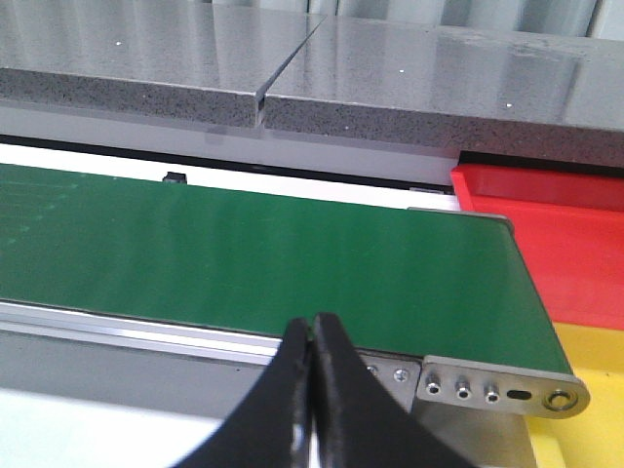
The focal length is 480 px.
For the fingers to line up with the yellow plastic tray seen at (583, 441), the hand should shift 16 centimetres right.
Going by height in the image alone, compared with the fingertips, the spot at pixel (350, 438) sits lower.
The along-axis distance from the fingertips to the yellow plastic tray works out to 12 centimetres.
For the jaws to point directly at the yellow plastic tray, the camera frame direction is down.
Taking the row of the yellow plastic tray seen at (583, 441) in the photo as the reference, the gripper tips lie above it.
